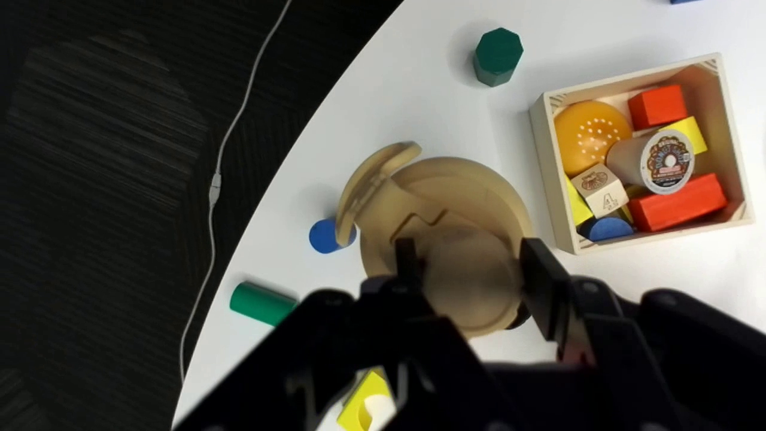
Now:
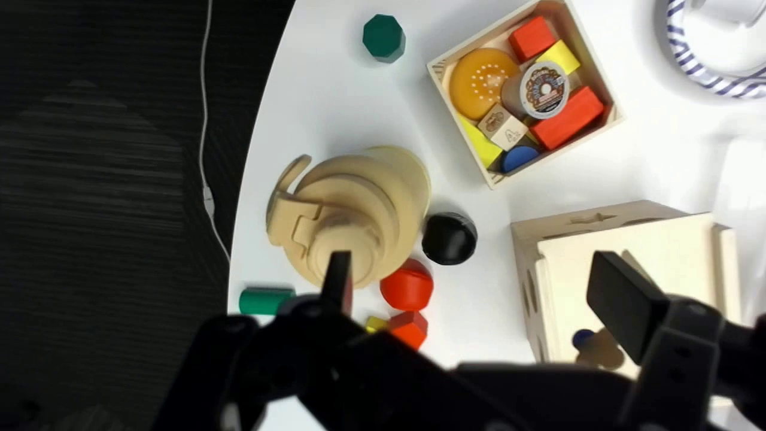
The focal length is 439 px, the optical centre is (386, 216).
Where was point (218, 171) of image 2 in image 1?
[235, 163]
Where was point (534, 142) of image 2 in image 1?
[627, 218]
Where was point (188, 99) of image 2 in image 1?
[233, 83]
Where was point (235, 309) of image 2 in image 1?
[225, 302]
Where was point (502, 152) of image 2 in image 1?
[592, 218]
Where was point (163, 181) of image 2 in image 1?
[177, 154]
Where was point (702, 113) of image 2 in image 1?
out of view
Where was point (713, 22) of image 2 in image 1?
out of view
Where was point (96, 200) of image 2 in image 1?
[101, 151]
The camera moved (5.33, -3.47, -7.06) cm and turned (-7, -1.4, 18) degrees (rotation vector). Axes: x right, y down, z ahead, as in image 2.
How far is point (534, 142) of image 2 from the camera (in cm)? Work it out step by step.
Same point in image 1: (627, 218)
Lens distortion: small
With the camera's turn undone = (627, 218) rotated by (7, 1.4, -18) degrees = (625, 86)
Disparity in x = 625 − 534 = 91 px
Pixels from centre = 625 − 386 = 239 px
Depth = (focal length × move right − pixels from centre × move ahead) / disparity = (439 × 5.33 − 239 × (-7.06)) / 91 = (2339.87 − (-1687.34)) / 91 = 4027.21 / 91 = 44.3 cm
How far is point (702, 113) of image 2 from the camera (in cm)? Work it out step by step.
Same point in image 1: out of view, so can't triangulate
Depth by eye ≈ 43.3 cm
